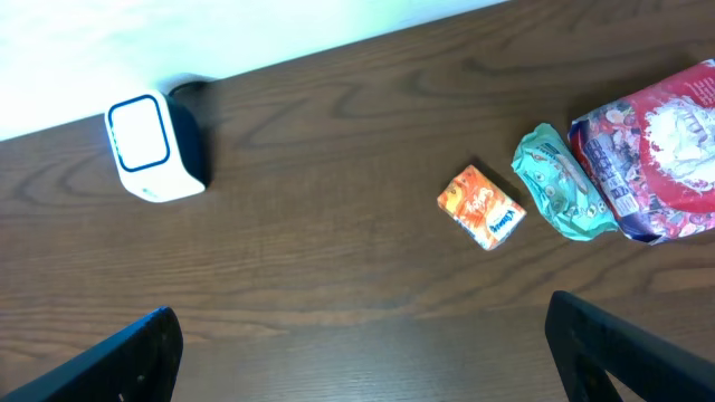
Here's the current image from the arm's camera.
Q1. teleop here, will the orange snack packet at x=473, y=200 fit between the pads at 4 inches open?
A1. yes

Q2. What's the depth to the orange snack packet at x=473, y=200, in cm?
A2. about 36.3 centimeters

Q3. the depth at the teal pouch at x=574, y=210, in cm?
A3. about 32.9 centimeters

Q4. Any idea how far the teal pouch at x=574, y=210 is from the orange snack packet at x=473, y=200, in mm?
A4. about 90 millimeters

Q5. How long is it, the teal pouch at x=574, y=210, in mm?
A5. about 113 millimeters

